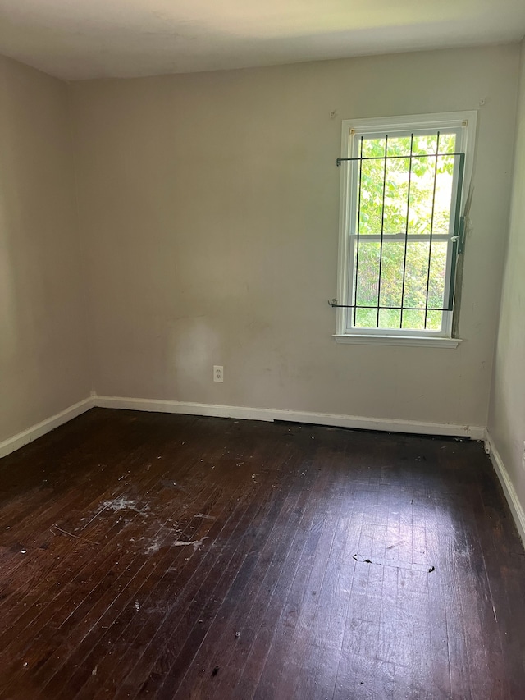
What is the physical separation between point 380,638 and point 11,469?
7.61 feet

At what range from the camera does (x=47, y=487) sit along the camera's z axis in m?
2.67

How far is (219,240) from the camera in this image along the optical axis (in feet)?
11.3

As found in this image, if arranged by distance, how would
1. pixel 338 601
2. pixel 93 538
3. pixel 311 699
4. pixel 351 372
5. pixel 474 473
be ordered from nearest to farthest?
pixel 311 699 < pixel 338 601 < pixel 93 538 < pixel 474 473 < pixel 351 372

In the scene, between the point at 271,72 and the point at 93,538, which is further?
the point at 271,72

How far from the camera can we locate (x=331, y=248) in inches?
128

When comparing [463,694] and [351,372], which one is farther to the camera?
[351,372]

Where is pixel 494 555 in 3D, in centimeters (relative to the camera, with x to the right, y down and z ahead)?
(100, 88, 206)

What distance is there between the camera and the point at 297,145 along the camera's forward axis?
3.17 metres

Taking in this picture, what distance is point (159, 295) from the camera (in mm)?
3635

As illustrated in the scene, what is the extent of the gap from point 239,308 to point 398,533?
6.24 feet

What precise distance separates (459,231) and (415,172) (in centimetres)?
47

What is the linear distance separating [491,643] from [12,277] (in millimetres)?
3176

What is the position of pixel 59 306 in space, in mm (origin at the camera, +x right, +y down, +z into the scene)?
(-1504, -322, 3535)

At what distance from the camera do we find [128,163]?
11.4 feet

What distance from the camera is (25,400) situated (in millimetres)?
3254

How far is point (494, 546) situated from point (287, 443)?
1.42 meters

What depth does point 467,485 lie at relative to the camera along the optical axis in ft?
8.70

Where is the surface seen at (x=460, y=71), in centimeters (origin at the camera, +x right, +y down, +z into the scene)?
(118, -166, 284)

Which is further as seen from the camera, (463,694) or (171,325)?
(171,325)

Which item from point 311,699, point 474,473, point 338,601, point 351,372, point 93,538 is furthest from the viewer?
point 351,372

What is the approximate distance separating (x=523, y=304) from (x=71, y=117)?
330 centimetres

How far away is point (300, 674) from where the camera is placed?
4.95ft
